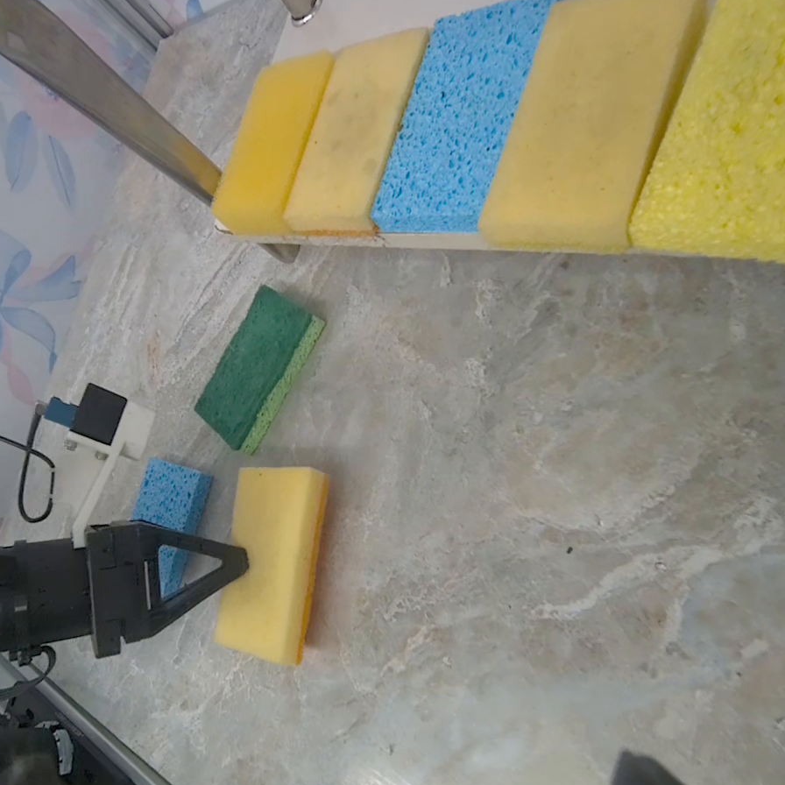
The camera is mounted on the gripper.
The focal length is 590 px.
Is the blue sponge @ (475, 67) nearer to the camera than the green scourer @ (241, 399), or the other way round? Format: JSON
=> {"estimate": "blue sponge"}
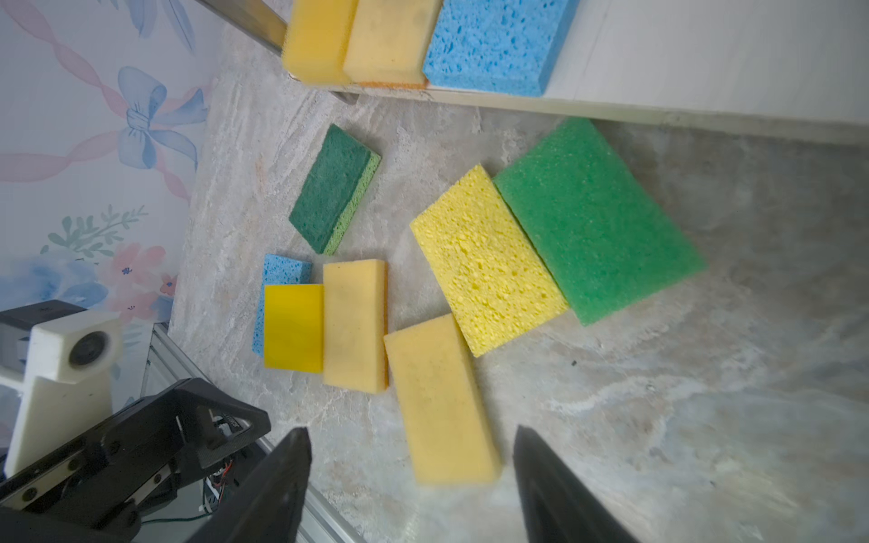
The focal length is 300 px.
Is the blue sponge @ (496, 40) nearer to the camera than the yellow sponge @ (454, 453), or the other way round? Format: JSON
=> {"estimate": "blue sponge"}
